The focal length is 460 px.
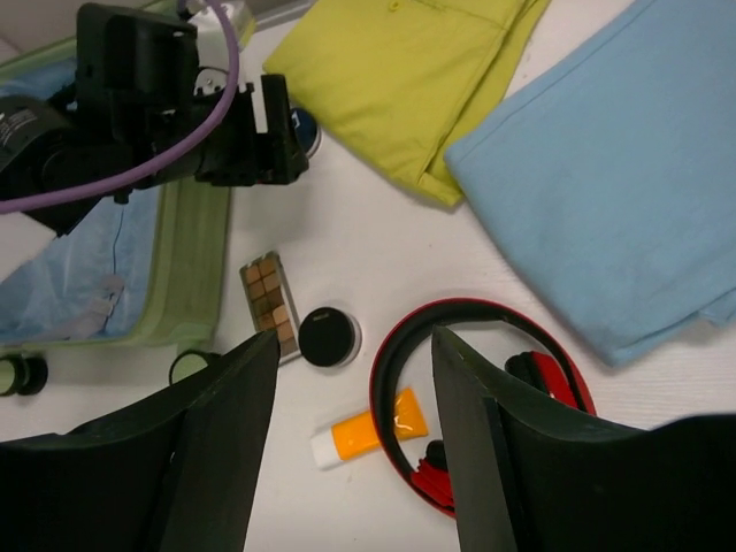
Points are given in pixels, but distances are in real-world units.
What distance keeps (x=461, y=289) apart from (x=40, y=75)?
691mm

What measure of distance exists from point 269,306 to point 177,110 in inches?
9.89

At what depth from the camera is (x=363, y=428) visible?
43.4cm

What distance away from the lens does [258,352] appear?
0.401 feet

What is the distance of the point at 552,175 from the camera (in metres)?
0.406

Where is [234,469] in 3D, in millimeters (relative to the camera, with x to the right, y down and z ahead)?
(-30, 43, 101)

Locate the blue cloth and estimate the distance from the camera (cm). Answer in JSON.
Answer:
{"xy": [610, 196], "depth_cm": 38.1}

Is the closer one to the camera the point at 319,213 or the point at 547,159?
the point at 547,159

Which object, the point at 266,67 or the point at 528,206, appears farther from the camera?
the point at 266,67

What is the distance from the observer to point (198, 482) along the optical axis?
81 mm

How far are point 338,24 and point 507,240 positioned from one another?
1.113 ft

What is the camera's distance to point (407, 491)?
16.69 inches

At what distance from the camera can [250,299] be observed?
1.754 feet

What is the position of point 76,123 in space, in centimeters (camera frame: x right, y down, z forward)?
(-18.8, -10.0, 28.8)

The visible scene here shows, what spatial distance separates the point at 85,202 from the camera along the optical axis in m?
0.296

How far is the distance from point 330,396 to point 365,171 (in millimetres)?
251

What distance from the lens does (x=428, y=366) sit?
44.3cm
